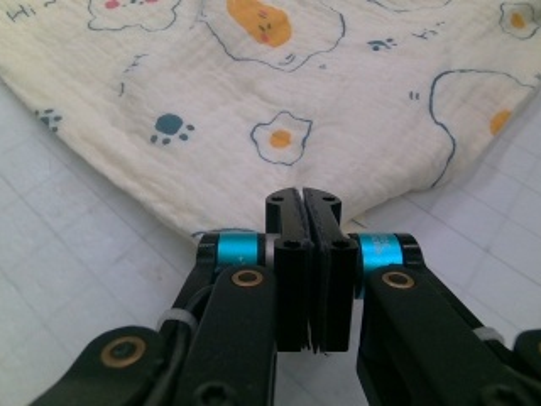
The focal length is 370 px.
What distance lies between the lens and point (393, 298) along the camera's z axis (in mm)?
66

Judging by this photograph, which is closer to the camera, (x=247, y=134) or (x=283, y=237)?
(x=283, y=237)

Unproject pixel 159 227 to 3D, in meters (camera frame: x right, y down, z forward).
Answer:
(-0.041, 0.009, 0.134)

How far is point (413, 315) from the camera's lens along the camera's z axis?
61 mm

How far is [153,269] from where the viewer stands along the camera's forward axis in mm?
125

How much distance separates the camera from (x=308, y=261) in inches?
3.12

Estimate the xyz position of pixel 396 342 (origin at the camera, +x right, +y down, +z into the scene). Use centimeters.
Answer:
(2.0, 2.2, 5.9)

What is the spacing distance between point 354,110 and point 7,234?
142mm

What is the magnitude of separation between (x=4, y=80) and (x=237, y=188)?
0.131m

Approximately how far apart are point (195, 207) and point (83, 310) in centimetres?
4.9

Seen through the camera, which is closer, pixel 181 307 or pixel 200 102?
pixel 181 307

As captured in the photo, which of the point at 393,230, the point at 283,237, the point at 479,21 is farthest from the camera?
the point at 479,21

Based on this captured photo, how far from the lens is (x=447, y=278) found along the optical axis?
12.9cm

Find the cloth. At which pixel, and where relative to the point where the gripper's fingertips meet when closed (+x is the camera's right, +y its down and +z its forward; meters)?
(284, 83), offset (-0.001, -0.062, 0.054)

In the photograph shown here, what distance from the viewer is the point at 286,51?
0.586ft

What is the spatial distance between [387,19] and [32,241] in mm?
199

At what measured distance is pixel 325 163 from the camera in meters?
0.134

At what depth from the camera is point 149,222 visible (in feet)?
0.440
